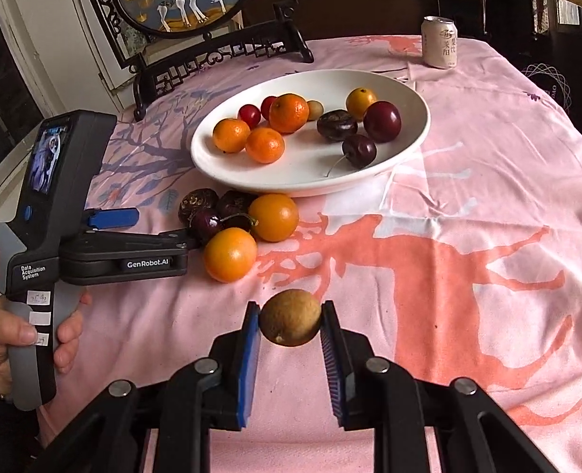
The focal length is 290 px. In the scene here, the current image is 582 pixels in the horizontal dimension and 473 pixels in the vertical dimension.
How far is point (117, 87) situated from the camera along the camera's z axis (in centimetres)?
122.2

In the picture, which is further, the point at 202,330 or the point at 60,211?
the point at 202,330

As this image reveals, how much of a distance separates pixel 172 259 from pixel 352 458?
0.16 meters

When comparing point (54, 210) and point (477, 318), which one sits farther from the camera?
point (477, 318)

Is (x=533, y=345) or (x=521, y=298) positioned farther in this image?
(x=521, y=298)

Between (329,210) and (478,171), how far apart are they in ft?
0.48

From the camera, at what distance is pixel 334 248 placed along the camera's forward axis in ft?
0.69

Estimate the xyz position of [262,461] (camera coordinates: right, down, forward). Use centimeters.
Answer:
(-1.5, 11.9, 12.1)

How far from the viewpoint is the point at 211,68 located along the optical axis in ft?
1.98

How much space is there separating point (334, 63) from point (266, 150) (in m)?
0.33

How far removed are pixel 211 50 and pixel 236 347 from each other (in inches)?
24.52

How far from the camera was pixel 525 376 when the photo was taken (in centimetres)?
11.6

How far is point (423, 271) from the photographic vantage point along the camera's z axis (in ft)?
0.59

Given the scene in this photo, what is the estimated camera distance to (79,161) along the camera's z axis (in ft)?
0.42

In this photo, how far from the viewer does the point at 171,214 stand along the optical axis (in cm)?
27.9

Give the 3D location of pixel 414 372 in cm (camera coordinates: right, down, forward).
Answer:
(7.0, 7.7, 14.2)

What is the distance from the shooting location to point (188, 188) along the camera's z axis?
30.1 centimetres

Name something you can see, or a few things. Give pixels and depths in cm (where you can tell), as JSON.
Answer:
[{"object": "drink can", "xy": [439, 43], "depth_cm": 35.8}, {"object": "white oval plate", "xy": [411, 128]}, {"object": "small brown round fruit", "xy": [290, 317], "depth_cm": 10.6}]
